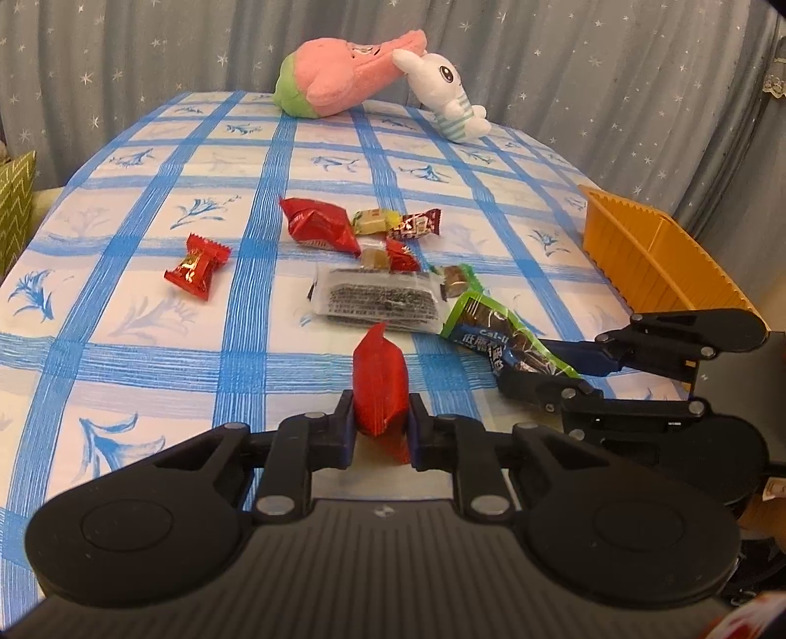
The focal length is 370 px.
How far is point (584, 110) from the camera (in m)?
0.739
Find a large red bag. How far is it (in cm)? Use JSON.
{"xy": [322, 224], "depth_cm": 25.2}
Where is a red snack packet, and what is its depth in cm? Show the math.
Position in the image: (379, 381)
Edges: (353, 394), (409, 393)
Apparent span = √((409 - 353)² + (394 - 393)²) = 56 px
Real span ≈ 2.0 cm
Depth = focal length · real span / apparent span = 370 · 2.0 / 56 = 13.2 cm
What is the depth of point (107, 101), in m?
0.534
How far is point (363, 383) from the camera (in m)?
0.132
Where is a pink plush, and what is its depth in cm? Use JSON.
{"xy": [344, 74], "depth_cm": 42.2}
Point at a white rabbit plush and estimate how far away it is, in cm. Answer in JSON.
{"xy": [452, 99], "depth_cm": 47.0}
